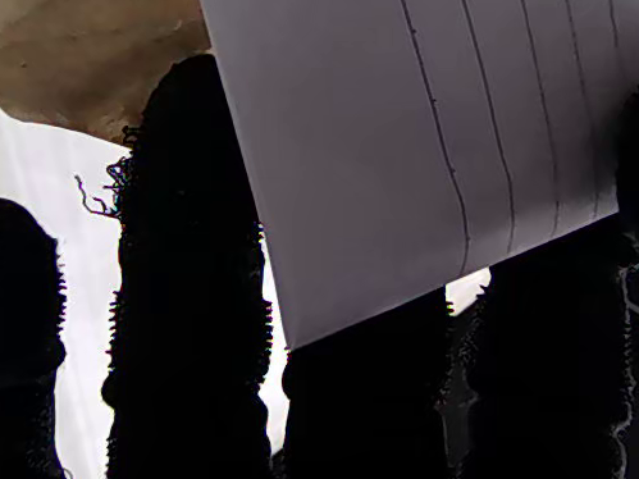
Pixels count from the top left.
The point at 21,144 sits 18.2 inches from the camera.
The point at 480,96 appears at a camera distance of 3.5 inches.
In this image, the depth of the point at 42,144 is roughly 18.6 inches.
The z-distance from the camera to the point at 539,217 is 3.9 inches.
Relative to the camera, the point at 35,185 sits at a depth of 19.1 inches.
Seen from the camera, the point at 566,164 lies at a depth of 3.8 inches.
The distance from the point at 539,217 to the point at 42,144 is 17.2 inches.
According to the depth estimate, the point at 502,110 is 3.6 inches from the camera.
